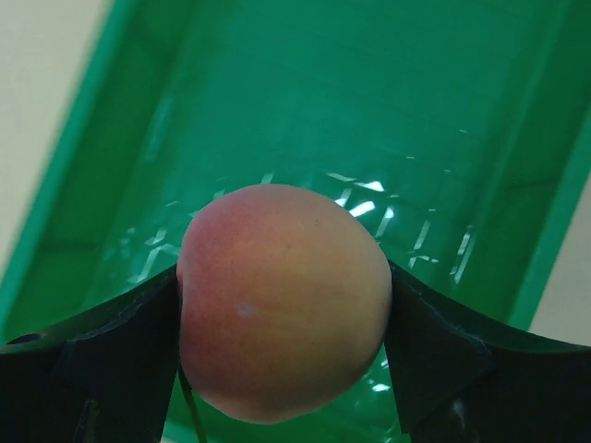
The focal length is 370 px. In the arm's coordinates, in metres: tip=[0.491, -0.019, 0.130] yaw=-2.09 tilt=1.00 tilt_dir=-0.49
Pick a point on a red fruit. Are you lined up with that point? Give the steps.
Red fruit: pixel (283, 277)
Spot straight below the gripper: (284, 271)
Error right in the image ≈ 0.005 m
Error up in the image ≈ -0.002 m
Image right, in the arm's axes = (cos(yaw), sin(yaw)) = (cos(-2.09), sin(-2.09)) = (-0.496, -0.868)
Image up, in the arm's axes = (-sin(yaw), cos(yaw)) = (0.868, -0.496)
Move = error right × image right + error up × image up = 0.005 × (-0.496, -0.868) + (-0.002) × (0.868, -0.496) = (-0.004, -0.003) m
Target = tip + move = (0.491, -0.019) + (-0.004, -0.003) = (0.487, -0.022) m
Length of the move = √((-0.004)² + (-0.003)²) = 0.005 m
Lined up (within 0.02 m)? 0.005 < 0.02, so yes
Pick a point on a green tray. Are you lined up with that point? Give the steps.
Green tray: pixel (434, 114)
Spot straight below the gripper: (284, 271)
Error right in the image ≈ 0.093 m
Error up in the image ≈ 0.101 m
Image right, in the arm's axes = (cos(yaw), sin(yaw)) = (cos(-2.09), sin(-2.09)) = (-0.496, -0.868)
Image up, in the arm's axes = (-sin(yaw), cos(yaw)) = (0.868, -0.496)
Move = error right × image right + error up × image up = 0.093 × (-0.496, -0.868) + 0.101 × (0.868, -0.496) = (0.042, -0.131) m
Target = tip + move = (0.491, -0.019) + (0.042, -0.131) = (0.533, -0.150) m
Length of the move = √(0.042² + (-0.131)²) = 0.138 m
Lined up (within 0.02 m)? 0.138 ≥ 0.02, so no
